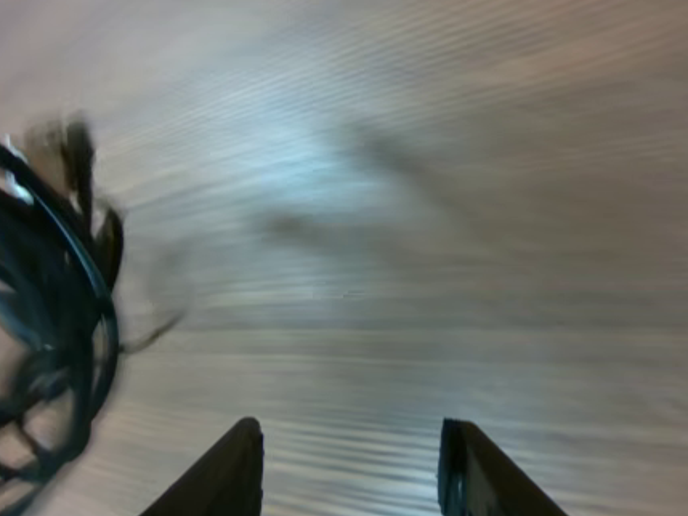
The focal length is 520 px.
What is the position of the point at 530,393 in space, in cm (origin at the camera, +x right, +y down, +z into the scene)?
(6.8, 5.0, 18.8)

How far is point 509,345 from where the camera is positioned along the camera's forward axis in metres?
0.19

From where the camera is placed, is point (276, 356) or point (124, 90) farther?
point (124, 90)

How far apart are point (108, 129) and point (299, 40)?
150 mm

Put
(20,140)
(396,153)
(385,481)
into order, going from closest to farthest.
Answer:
(396,153) < (385,481) < (20,140)

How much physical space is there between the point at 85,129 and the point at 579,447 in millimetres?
320

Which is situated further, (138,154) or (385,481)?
(138,154)

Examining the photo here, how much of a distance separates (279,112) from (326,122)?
0.088 ft

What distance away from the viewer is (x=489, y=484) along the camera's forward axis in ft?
0.22

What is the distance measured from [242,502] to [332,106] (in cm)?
17.4

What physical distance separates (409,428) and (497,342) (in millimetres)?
57

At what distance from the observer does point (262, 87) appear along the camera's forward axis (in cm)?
24.1

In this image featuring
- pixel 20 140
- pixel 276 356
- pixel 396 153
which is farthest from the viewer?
pixel 20 140

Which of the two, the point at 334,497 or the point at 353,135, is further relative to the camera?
the point at 334,497

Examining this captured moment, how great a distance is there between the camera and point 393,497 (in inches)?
9.06

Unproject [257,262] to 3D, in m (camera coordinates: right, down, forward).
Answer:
(-0.042, 0.002, 0.257)

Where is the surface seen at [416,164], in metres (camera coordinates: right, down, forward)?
(0.028, -0.037, 0.202)

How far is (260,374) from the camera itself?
0.27 meters

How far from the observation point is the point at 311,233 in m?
0.24

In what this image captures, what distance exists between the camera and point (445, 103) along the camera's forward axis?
19.2 centimetres

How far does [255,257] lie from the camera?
258 mm

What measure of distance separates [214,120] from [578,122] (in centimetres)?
17.2

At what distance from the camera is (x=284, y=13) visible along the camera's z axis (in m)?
0.23
